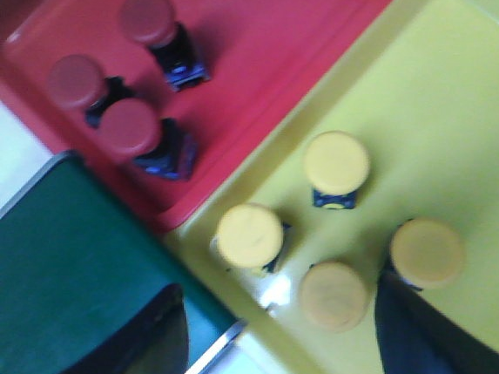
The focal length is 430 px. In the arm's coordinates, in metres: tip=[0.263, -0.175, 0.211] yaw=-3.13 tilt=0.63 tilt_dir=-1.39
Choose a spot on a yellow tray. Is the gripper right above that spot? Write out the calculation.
Yellow tray: pixel (448, 97)
Going straight down, the gripper lands at: (314, 311)
Offset right in the picture ≈ 0.102 m
Offset up in the picture ≈ 0.152 m
Picture right, in the arm's axes = (cos(yaw), sin(yaw)) = (cos(-3.13), sin(-3.13)) = (-1.000, -0.012)
Picture up, in the arm's axes = (-sin(yaw), cos(yaw)) = (0.012, -1.000)
Move = offset right × picture right + offset up × picture up = 0.102 × (-1.000, -0.012) + 0.152 × (0.012, -1.000) = (-0.100, -0.153) m
Target = tip + move = (0.263, -0.175) + (-0.100, -0.153) = (0.163, -0.328) m
Length of the move = √((-0.100)² + (-0.153)²) = 0.183 m
Lined up (within 0.02 m)? 0.183 ≥ 0.02, so no
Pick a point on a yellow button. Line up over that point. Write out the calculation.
Yellow button: pixel (335, 159)
Going straight down, the gripper lands at: (314, 311)
Offset right in the picture ≈ 0.016 m
Offset up in the picture ≈ 0.084 m
Picture right, in the arm's axes = (cos(yaw), sin(yaw)) = (cos(-3.13), sin(-3.13)) = (-1.000, -0.012)
Picture up, in the arm's axes = (-sin(yaw), cos(yaw)) = (0.012, -1.000)
Move = offset right × picture right + offset up × picture up = 0.016 × (-1.000, -0.012) + 0.084 × (0.012, -1.000) = (-0.015, -0.084) m
Target = tip + move = (0.263, -0.175) + (-0.015, -0.084) = (0.248, -0.259) m
Length of the move = √((-0.015)² + (-0.084)²) = 0.085 m
Lined up to begin with (within 0.02 m)? 0.085 ≥ 0.02, so no
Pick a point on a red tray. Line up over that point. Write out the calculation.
Red tray: pixel (267, 48)
Going straight down, the gripper lands at: (314, 311)
Offset right in the picture ≈ -0.032 m
Offset up in the picture ≈ 0.204 m
Picture right, in the arm's axes = (cos(yaw), sin(yaw)) = (cos(-3.13), sin(-3.13)) = (-1.000, -0.012)
Picture up, in the arm's axes = (-sin(yaw), cos(yaw)) = (0.012, -1.000)
Move = offset right × picture right + offset up × picture up = -0.032 × (-1.000, -0.012) + 0.204 × (0.012, -1.000) = (0.034, -0.204) m
Target = tip + move = (0.263, -0.175) + (0.034, -0.204) = (0.297, -0.379) m
Length of the move = √(0.034² + (-0.204)²) = 0.207 m
Lined up to begin with (within 0.02 m)? 0.207 ≥ 0.02, so no
